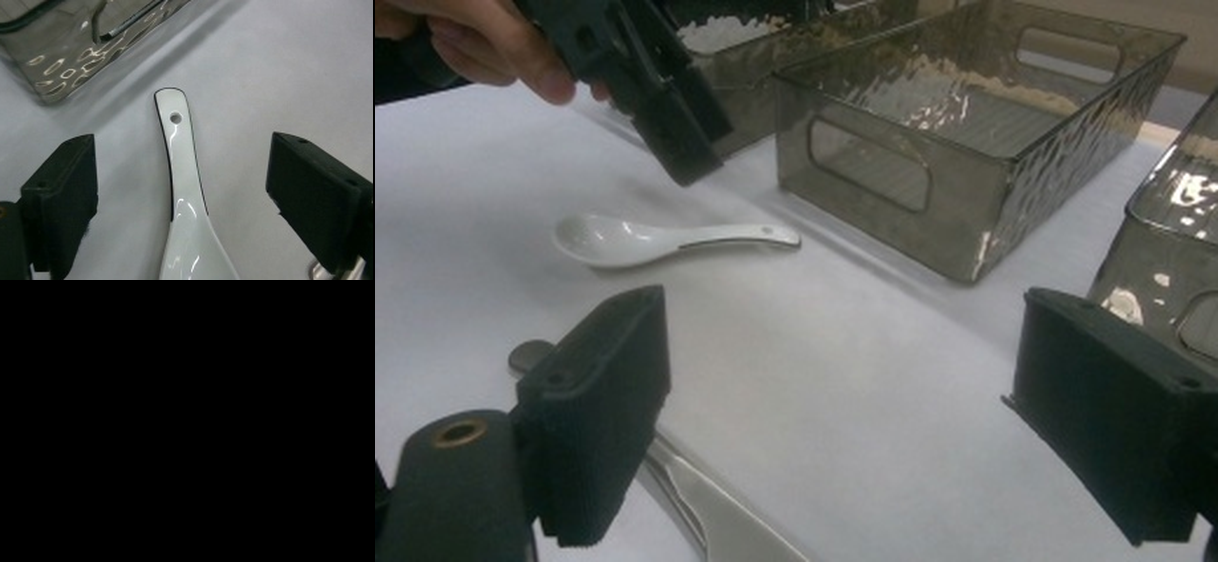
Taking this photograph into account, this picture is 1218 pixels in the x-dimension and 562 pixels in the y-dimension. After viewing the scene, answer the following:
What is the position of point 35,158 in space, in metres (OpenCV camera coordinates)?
(-0.075, 0.009, 0.137)

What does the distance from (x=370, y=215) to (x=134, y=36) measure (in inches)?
5.00

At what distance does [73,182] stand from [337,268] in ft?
0.23

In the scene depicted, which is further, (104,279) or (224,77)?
(224,77)

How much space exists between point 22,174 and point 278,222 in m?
0.14

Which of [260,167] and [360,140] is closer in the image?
[260,167]

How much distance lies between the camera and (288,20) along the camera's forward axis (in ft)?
0.64

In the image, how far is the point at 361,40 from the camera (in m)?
0.21

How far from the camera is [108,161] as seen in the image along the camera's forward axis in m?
0.15

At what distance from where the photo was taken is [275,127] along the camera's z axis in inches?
6.93

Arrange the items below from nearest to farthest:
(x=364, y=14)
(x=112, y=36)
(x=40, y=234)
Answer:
(x=40, y=234) → (x=112, y=36) → (x=364, y=14)

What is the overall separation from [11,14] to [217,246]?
0.539 feet

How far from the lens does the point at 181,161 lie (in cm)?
15.6

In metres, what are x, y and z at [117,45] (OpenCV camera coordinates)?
(-0.035, -0.047, 0.140)

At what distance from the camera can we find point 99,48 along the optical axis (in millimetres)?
124

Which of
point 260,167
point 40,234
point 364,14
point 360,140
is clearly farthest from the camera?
point 364,14

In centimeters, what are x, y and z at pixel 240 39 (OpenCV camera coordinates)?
(3.3, -6.3, 18.1)

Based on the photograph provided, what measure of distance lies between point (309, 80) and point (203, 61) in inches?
2.79

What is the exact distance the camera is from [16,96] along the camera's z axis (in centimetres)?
13.9

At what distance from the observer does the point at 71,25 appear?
0.09 meters

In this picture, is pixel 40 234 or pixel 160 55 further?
pixel 160 55

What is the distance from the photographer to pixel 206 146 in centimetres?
16.2
